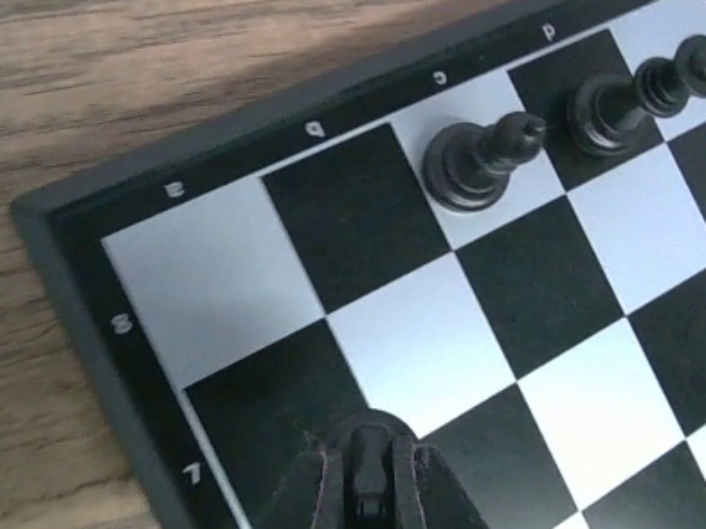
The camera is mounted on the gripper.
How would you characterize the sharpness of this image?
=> Somewhat soft and slightly grainy.
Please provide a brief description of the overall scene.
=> A black and white chessboard with a dark, lettered and numbered border rests on a brown wood-grain surface. Dark chess pieces stand on some of the squares near the upper right, while a dark gripper extends into view from the bottom edge.
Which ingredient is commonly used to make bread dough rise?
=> Yeast.
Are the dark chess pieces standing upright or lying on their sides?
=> The dark chess pieces are standing upright.
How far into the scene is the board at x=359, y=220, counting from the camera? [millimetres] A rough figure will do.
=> about 149 millimeters
